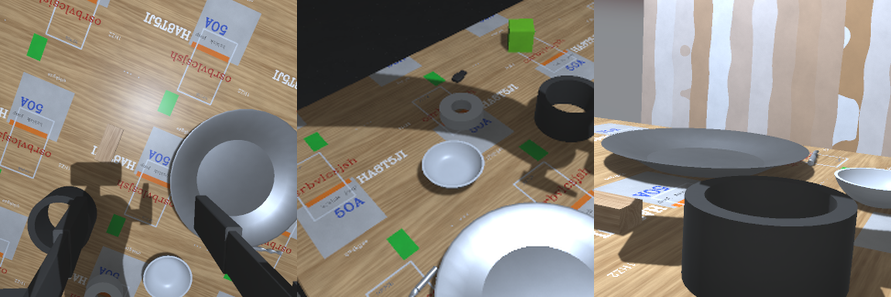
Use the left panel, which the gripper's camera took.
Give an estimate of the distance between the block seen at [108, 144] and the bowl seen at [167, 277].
266 millimeters
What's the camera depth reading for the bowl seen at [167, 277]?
355 millimeters
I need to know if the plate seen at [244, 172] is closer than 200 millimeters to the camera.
no
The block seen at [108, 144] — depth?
308 millimeters
